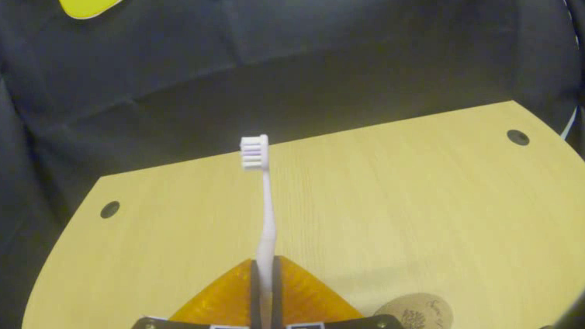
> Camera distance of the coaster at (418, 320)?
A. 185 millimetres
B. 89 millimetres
A. 185 millimetres
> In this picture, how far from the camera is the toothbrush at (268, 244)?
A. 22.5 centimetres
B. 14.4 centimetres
B. 14.4 centimetres
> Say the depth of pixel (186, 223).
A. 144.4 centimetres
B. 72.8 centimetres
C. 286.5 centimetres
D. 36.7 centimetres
D. 36.7 centimetres
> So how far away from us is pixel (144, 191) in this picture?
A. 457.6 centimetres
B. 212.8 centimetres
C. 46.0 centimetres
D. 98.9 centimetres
C. 46.0 centimetres
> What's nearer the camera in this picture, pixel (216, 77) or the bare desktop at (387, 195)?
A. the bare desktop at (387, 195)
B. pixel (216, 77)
A. the bare desktop at (387, 195)
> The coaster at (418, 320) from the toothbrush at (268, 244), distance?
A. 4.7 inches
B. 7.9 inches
B. 7.9 inches
